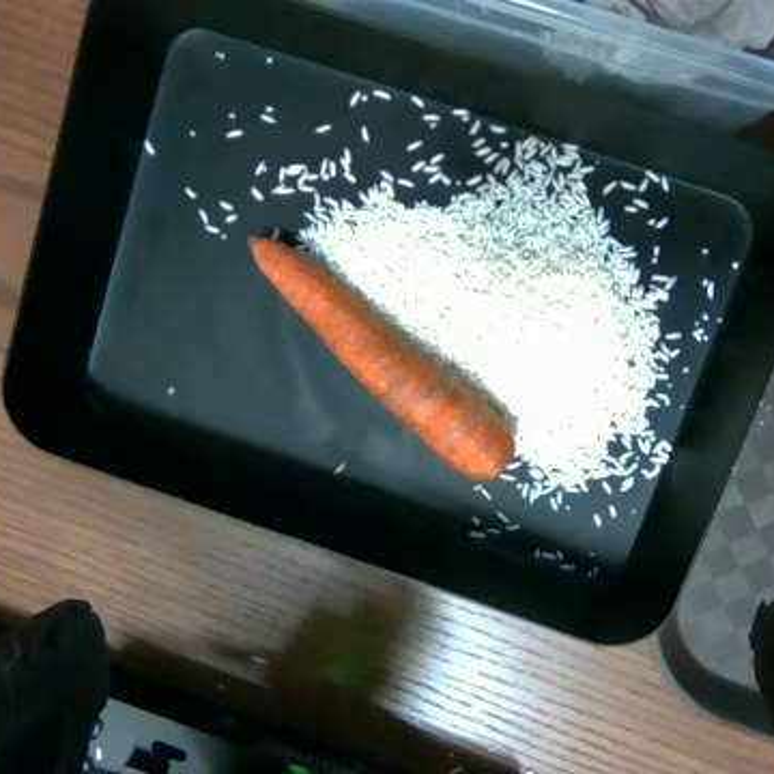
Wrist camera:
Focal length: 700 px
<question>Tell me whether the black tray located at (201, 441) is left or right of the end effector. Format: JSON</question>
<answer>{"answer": "left"}</answer>
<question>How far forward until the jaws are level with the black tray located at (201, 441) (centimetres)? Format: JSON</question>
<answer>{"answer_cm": 19.2}</answer>
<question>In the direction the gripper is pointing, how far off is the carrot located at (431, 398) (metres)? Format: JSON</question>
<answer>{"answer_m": 0.166}</answer>
